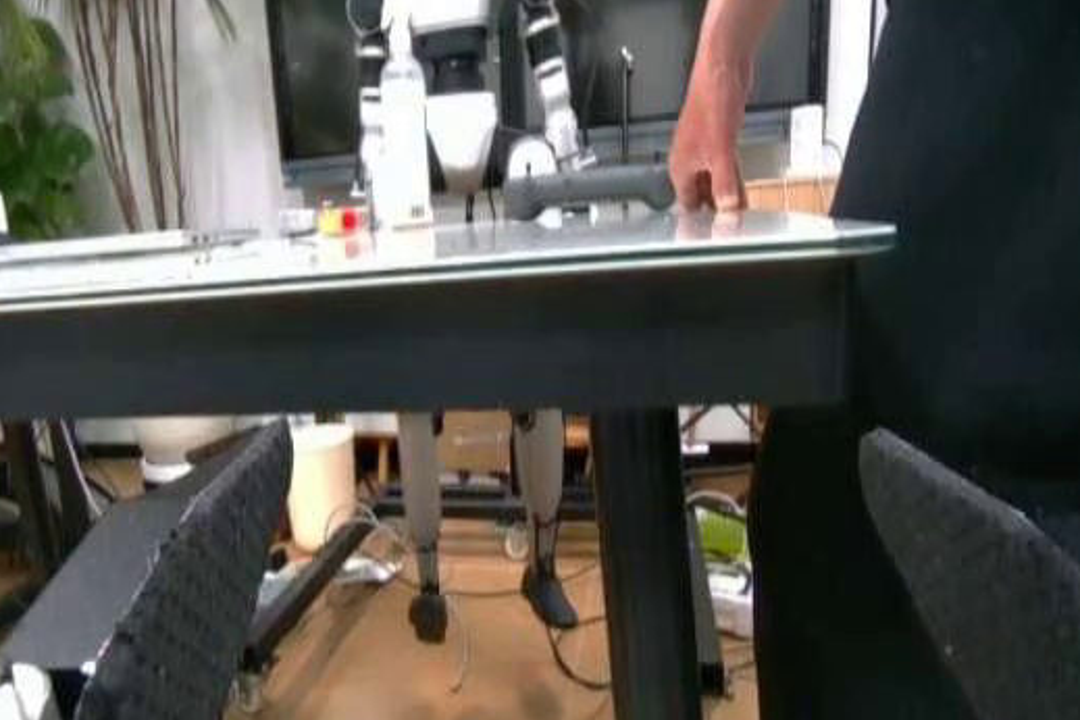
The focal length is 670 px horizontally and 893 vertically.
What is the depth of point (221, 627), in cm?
9.2
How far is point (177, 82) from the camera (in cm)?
269.5
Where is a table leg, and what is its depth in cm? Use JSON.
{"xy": [633, 444], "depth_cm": 30.0}
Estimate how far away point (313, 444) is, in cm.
211.1
